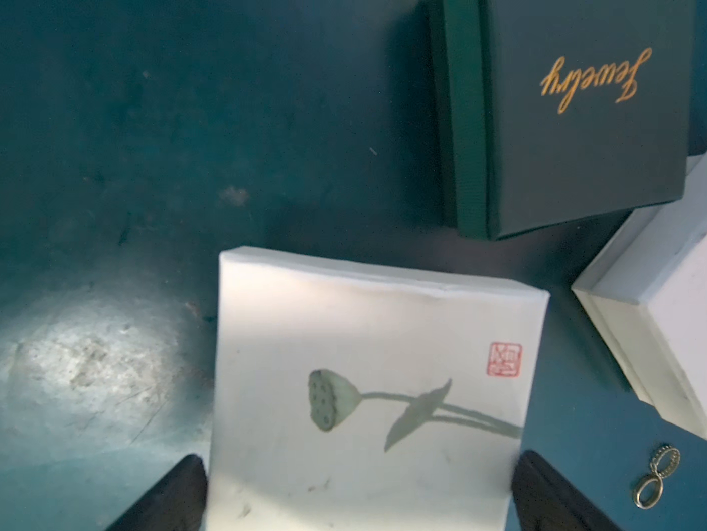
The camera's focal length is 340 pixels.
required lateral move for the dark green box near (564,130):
right
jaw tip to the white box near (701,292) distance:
15.7cm
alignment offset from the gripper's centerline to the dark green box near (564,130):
6.9cm right and 8.2cm up
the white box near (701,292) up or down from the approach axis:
up
